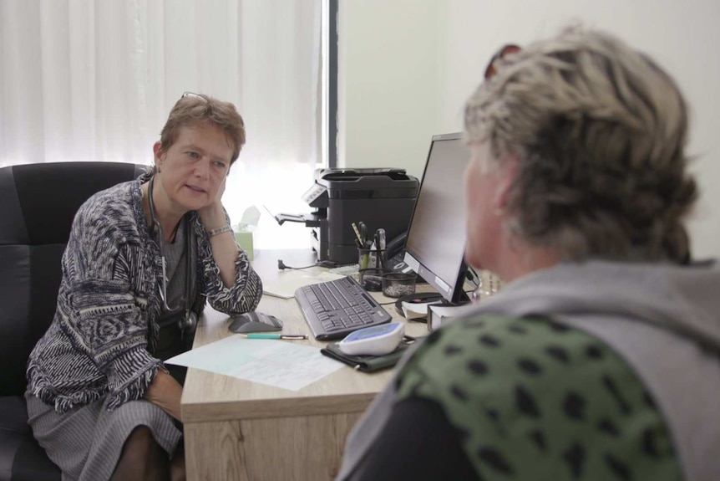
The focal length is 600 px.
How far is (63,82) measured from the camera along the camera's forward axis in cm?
277

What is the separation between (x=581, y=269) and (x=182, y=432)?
1051 millimetres

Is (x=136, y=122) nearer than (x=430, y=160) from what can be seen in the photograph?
No

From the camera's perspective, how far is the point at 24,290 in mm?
1729

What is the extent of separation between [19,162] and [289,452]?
2311 millimetres

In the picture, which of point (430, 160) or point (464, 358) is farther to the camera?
point (430, 160)

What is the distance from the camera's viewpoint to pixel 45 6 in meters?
2.71

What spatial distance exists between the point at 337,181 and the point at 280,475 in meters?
1.26

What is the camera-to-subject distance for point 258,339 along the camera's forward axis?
55.9 inches

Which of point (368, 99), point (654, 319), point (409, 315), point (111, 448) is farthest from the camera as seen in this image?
point (368, 99)

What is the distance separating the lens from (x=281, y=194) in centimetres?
297

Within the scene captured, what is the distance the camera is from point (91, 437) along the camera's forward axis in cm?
135

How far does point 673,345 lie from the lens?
0.50 meters

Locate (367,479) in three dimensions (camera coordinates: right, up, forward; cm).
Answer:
(1, -21, 52)

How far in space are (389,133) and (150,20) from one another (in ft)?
4.00

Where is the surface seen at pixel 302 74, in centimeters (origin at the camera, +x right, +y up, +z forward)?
(-28, 81, 294)

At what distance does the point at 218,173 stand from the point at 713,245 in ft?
3.89

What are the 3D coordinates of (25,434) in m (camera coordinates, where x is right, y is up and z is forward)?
(-0.82, -0.48, 1.48)

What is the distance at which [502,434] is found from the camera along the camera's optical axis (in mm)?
484

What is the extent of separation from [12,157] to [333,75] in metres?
1.55

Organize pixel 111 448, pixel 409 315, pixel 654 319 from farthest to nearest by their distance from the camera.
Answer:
1. pixel 409 315
2. pixel 111 448
3. pixel 654 319

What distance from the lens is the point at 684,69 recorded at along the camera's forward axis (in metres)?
1.13

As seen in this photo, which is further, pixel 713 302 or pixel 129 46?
pixel 129 46
